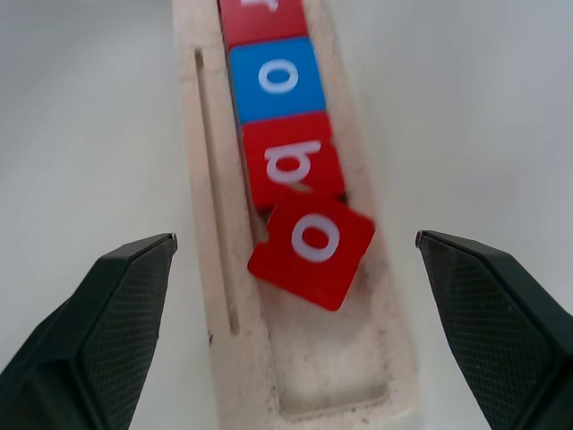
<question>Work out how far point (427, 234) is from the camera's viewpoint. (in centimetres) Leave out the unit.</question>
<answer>9.8</answer>
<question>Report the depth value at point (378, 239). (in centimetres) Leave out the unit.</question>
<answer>10.9</answer>
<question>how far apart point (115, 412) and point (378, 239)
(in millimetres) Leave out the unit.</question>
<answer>81</answer>
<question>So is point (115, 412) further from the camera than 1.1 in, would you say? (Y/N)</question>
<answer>Y</answer>
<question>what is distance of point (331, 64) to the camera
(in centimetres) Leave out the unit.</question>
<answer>12.6</answer>
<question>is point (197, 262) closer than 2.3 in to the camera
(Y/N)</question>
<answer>N</answer>
